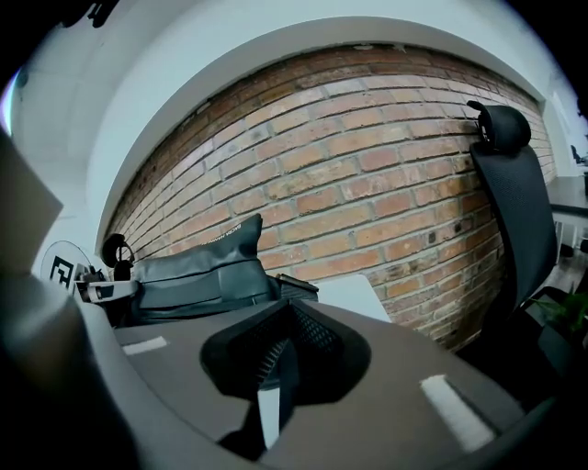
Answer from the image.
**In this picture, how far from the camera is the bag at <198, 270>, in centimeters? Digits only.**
15.3

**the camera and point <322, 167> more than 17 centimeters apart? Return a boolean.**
true

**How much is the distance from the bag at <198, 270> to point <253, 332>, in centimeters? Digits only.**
13.2

